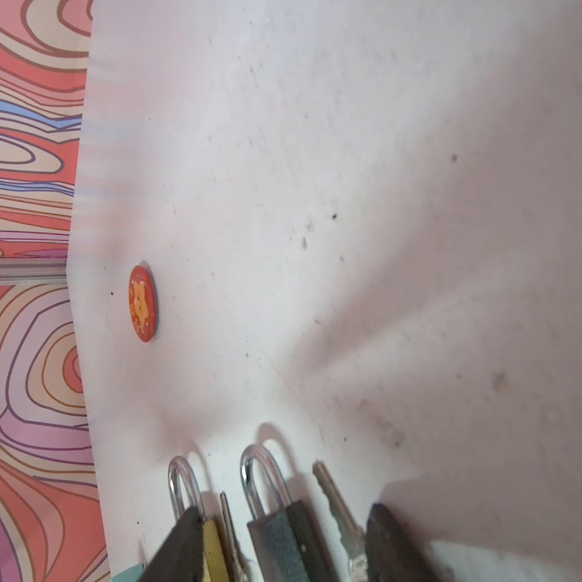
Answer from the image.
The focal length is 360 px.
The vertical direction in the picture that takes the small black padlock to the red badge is up.
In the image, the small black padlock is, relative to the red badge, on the right.
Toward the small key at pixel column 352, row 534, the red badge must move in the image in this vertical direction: down.
